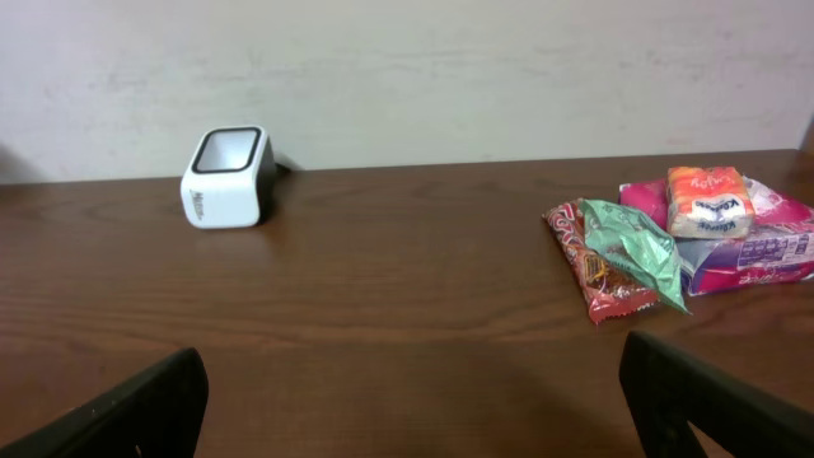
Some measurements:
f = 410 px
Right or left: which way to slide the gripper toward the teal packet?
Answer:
Right
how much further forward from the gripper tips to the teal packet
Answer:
24.2 centimeters
